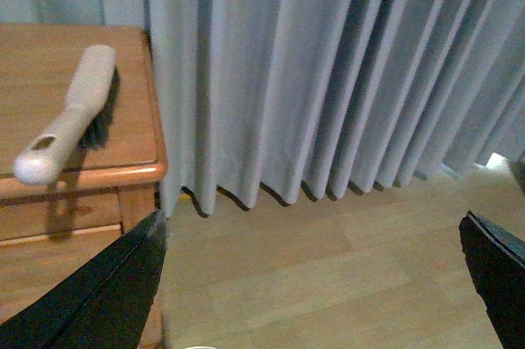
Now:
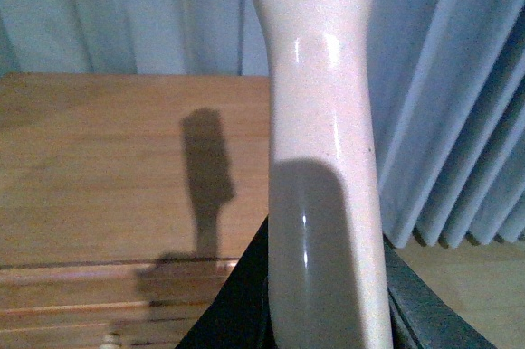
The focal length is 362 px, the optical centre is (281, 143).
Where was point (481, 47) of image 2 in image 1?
out of view
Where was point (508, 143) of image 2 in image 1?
[370, 88]
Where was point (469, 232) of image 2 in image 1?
[351, 181]
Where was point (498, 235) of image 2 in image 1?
[376, 182]
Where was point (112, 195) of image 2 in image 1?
out of view
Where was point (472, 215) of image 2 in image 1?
[350, 165]
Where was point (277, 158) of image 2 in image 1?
moved
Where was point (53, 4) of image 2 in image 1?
out of view
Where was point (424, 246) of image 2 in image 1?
[315, 200]
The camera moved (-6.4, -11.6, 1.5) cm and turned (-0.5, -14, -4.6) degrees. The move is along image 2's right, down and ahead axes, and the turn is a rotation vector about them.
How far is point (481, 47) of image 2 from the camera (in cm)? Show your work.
Match in image 1: out of view, so can't triangulate
Estimated depth ≈ 67.1 cm
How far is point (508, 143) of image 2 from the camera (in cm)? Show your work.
Match in image 1: (370, 88)
Lens distortion: small
Corrected for the turn = (370, 88) rotated by (0.5, 14, 4.6) degrees = (477, 91)
Shift in y = 91 − 143 = -52 px
Pixels from centre = 91 − 143 = -52 px
Depth = (focal length × move down − pixels from centre × move ahead) / shift = (362 × (-11.6) − (-52) × 1.5) / (-52) = (-4199.2 − (-78)) / (-52) = -4121.2 / (-52) = 79.3 cm
